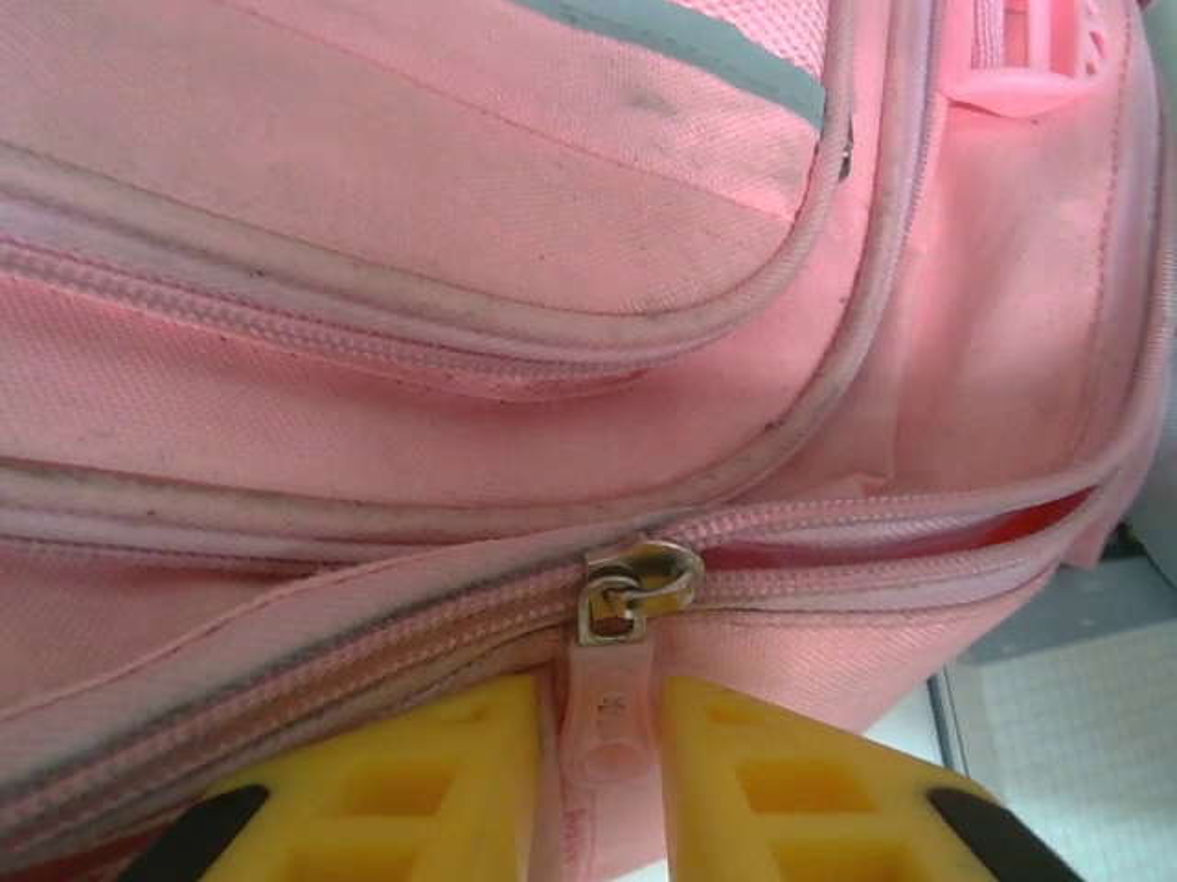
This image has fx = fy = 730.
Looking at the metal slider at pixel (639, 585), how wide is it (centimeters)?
1.3
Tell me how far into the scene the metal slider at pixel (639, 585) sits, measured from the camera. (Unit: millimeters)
83
